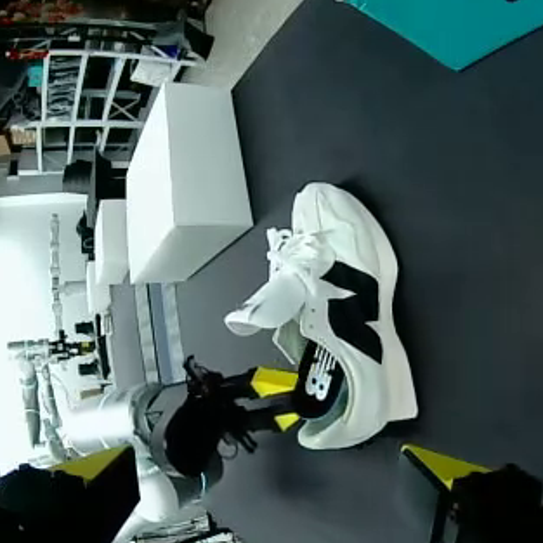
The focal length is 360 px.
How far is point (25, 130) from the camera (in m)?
3.258
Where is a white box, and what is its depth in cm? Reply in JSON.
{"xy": [186, 183], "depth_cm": 53.9}
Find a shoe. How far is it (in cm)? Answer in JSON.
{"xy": [325, 300], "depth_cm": 34.0}
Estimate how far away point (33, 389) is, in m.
1.436
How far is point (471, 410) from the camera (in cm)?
29.8
